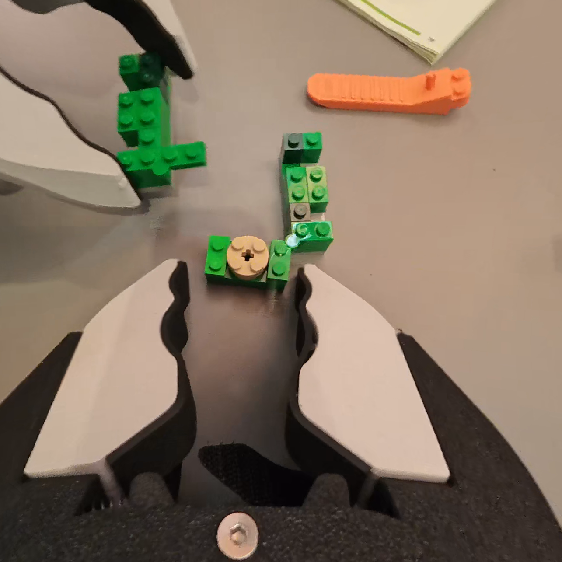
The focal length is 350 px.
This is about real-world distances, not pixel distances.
The estimated distance from pixel 525,15 to pixel 339,301 is 0.205 m.
Between pixel 193,11 and pixel 151,81, the more distant from the lens is pixel 193,11.
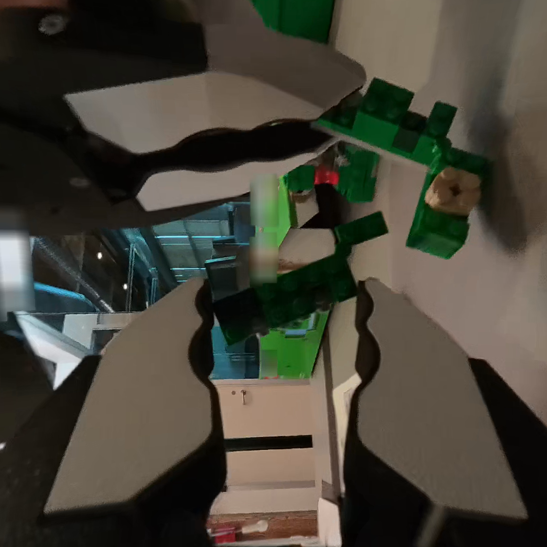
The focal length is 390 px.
The estimated distance from pixel 92,375 to pixel 69,321 is 4.208 m.
Between pixel 287,493 and pixel 92,375, the more distant from the lens is pixel 287,493.
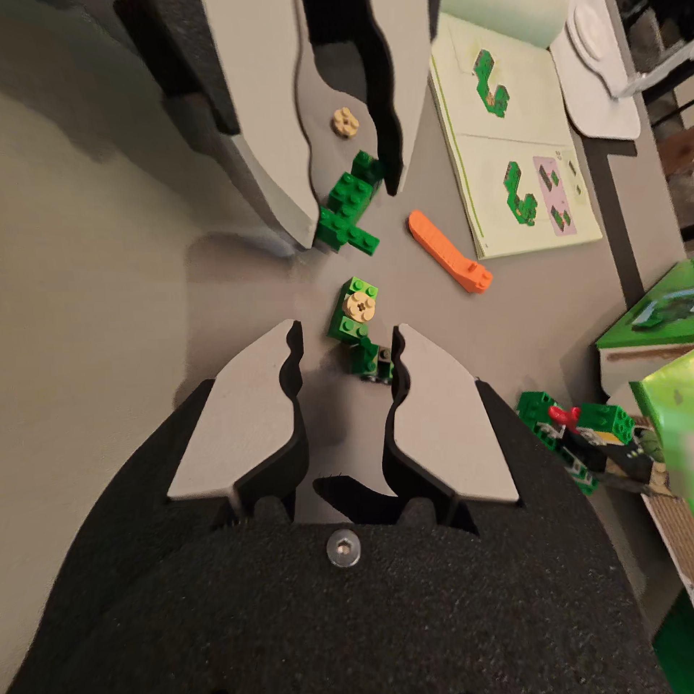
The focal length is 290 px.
The estimated distance from pixel 21,223 to pixel 105,205 is 0.028 m.
Between pixel 26,472 and pixel 406,261, the more distant from the lens is pixel 406,261.
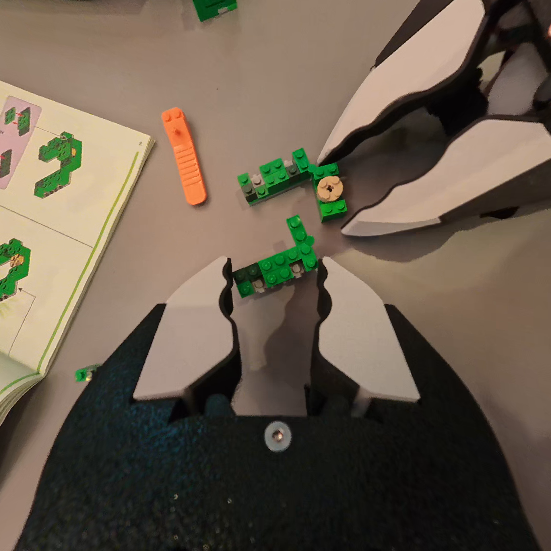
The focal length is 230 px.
The estimated distance from pixel 17,308 to pixel 10,1 is 0.273 m.
Between pixel 331,286 and pixel 109,131, the more distant from the lens is pixel 109,131.
